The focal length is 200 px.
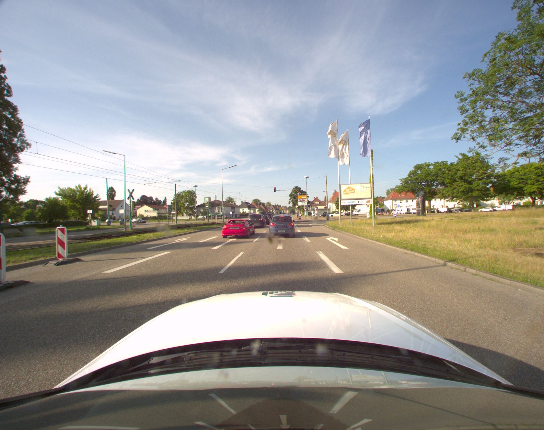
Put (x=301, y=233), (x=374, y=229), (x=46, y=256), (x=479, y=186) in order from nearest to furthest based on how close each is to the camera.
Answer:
(x=46, y=256)
(x=301, y=233)
(x=374, y=229)
(x=479, y=186)

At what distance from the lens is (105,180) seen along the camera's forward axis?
48.5m

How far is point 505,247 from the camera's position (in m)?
7.99

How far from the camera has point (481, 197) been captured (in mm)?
35172

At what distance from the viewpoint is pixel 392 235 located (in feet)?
38.9

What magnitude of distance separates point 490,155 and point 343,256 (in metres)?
9.68

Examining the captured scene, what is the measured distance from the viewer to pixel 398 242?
939cm

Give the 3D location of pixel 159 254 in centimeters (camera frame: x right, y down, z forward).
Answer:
(-453, 156, 794)

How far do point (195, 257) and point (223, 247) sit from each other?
2.34m

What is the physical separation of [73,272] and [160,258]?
216 cm

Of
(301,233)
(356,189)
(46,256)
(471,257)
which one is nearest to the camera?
(471,257)

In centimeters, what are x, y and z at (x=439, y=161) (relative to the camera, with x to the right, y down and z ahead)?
(4232, -1341, 5252)

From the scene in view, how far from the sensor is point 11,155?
2634 cm

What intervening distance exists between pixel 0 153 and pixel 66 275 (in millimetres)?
36930

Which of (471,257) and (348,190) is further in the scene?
(348,190)

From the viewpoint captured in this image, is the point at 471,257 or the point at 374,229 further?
the point at 374,229

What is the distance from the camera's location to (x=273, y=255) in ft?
24.4

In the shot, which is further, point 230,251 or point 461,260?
point 230,251

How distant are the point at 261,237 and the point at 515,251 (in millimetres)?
11458

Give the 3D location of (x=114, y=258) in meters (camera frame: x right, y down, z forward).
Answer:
(-5.81, 1.57, 7.34)

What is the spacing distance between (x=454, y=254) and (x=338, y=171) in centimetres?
1548

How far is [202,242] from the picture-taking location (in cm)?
1124

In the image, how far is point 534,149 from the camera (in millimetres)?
9543
